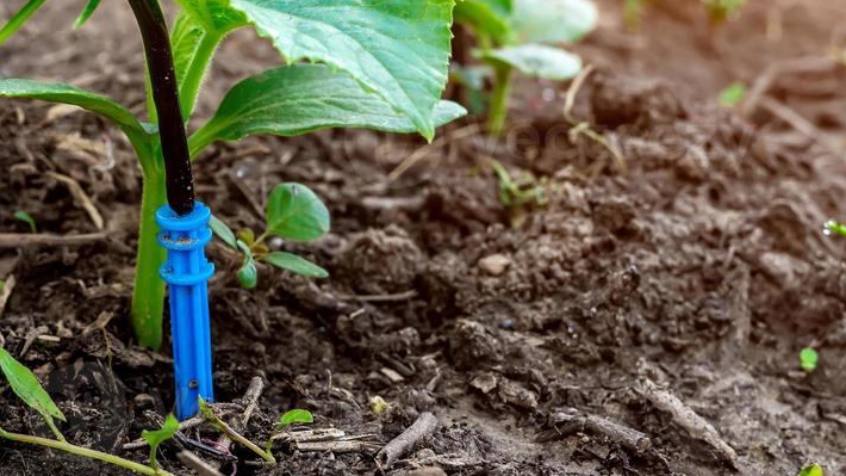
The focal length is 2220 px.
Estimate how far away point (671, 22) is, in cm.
102.4
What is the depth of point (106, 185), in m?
0.783
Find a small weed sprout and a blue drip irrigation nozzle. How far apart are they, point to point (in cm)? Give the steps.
Small weed sprout: pixel (51, 420), depth ≈ 68.6 cm
Blue drip irrigation nozzle: pixel (188, 304), depth ≈ 66.8 cm
Difference across the image ≈ 5.6 cm
Depth difference = 68.6 − 66.8 = 1.8 cm
Total distance = √(difference across the image² + depth difference²) = √(5.6² + 1.8²) = 5.9 cm
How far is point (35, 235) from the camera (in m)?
0.760
